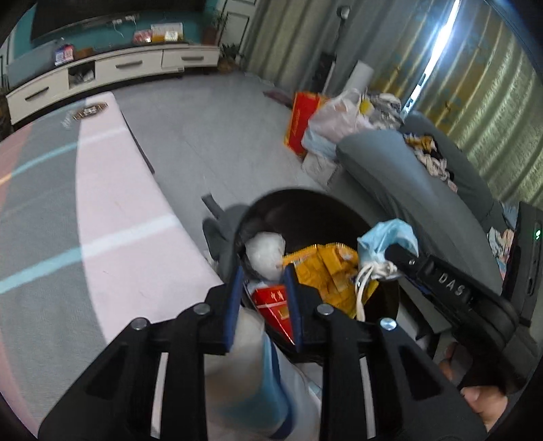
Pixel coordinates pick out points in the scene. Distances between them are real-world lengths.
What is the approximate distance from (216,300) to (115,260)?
128 mm

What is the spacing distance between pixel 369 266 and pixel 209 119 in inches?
50.16

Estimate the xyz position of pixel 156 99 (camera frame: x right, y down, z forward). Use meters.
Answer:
(-0.784, -0.866, 1.196)

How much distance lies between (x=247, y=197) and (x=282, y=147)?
20.14 inches

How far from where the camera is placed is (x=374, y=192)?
1.910ft

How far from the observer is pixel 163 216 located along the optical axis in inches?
7.53

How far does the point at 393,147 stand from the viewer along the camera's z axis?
652 millimetres

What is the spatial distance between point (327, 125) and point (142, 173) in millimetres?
850

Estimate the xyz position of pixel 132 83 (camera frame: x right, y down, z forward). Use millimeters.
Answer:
(-1151, -1177, 1260)

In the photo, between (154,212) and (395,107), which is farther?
(395,107)

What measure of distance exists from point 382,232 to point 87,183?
322 millimetres

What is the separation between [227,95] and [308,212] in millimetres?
1637

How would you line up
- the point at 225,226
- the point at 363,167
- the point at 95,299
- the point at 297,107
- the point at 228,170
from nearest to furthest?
the point at 95,299, the point at 225,226, the point at 363,167, the point at 228,170, the point at 297,107

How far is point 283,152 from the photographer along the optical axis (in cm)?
115.0

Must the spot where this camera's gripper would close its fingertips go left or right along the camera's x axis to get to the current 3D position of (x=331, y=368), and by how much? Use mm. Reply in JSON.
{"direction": "right", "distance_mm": 20}

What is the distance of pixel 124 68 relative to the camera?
3.499ft

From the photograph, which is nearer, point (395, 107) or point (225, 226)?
point (225, 226)

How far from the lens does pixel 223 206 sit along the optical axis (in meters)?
0.774

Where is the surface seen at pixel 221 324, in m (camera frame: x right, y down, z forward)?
(-0.016, 0.039, 0.069)

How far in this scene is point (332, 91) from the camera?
1637 millimetres

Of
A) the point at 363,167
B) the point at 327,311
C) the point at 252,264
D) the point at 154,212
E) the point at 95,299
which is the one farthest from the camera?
the point at 363,167

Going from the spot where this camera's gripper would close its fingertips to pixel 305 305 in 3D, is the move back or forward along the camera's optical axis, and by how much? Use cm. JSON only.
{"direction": "back", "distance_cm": 4.7}

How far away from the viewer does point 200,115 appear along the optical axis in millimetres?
1176

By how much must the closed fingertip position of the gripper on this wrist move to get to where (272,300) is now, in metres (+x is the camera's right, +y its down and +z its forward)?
(0.010, 0.064, 0.107)

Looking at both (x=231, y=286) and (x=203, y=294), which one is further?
(x=203, y=294)

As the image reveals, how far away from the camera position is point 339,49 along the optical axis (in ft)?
4.412

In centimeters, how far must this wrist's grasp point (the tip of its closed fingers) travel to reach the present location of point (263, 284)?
17.3
